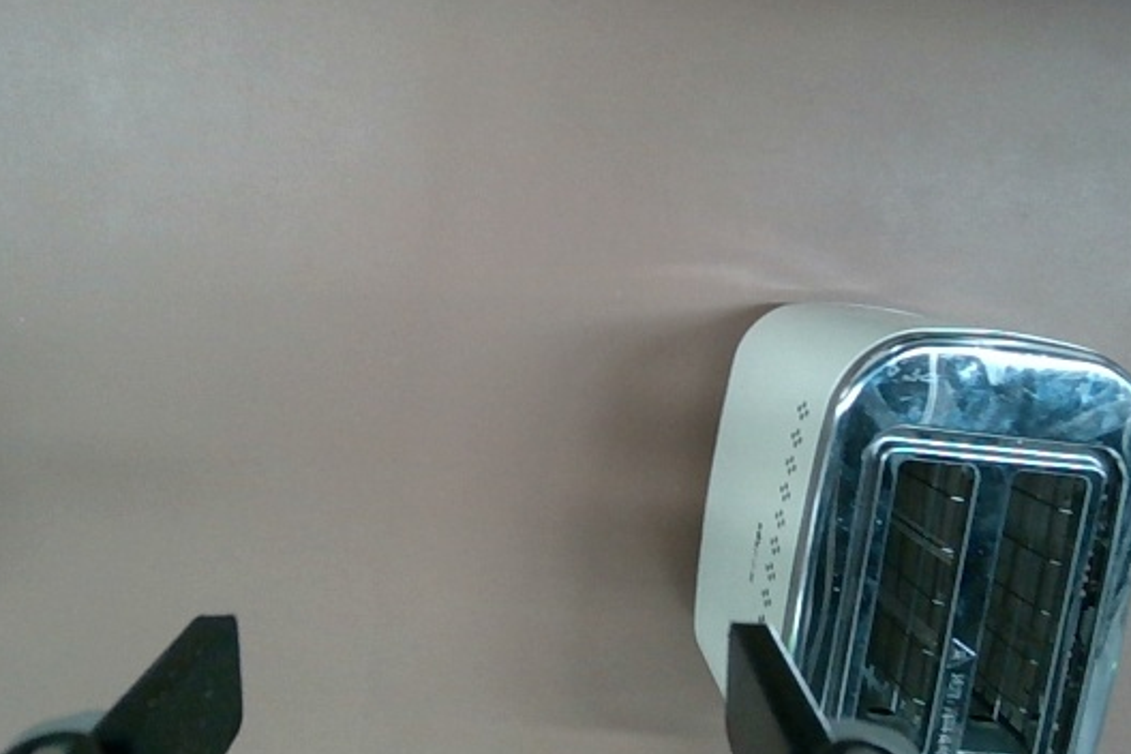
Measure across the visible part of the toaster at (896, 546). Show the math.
Actual size ≈ 21.5 cm
Edge pixels: (705, 510), (1130, 590)
Size in pixels = sqrt((1130 - 705)^2 + (590 - 510)^2) = 432 px
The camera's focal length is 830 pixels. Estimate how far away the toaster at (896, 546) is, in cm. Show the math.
Depth = focal length * actual size / size in pixels = 830 * 21.5 / 432 = 41.3 cm
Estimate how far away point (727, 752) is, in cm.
56.3
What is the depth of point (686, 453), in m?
0.54
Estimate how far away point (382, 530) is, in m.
0.53
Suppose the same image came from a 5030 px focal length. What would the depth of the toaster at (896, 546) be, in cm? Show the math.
Depth = focal length * actual size / size in pixels = 5030 * 21.5 / 432 = 250.3 cm
